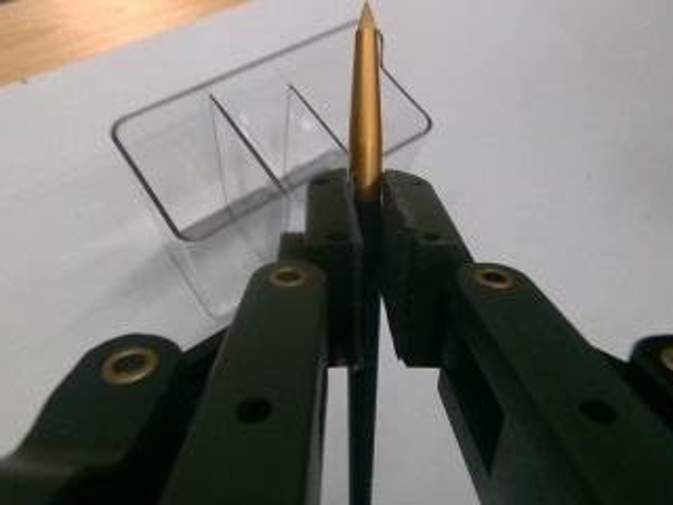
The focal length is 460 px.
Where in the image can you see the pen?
[364,116]

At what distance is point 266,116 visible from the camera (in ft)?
0.74

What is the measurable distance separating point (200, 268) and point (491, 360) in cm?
13.4

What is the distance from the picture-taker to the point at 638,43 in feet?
1.30

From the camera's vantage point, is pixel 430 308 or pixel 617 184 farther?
pixel 617 184

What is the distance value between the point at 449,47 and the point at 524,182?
0.13 metres

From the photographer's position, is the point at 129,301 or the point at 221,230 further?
the point at 129,301

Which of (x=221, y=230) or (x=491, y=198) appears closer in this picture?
(x=221, y=230)

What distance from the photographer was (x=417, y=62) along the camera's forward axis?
34.9cm

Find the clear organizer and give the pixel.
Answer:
[240, 135]

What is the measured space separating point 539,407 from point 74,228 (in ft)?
0.89

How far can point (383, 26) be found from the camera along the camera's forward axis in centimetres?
36.1

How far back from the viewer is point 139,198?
273 mm

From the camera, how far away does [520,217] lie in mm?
303

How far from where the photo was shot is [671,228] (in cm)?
31.7

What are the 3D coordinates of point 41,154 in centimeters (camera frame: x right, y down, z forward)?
(-17.9, -5.9, 27.6)

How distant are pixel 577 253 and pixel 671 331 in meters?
0.07

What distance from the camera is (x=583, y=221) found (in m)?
0.31

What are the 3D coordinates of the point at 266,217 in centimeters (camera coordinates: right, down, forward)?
(-2.7, -1.3, 17.4)
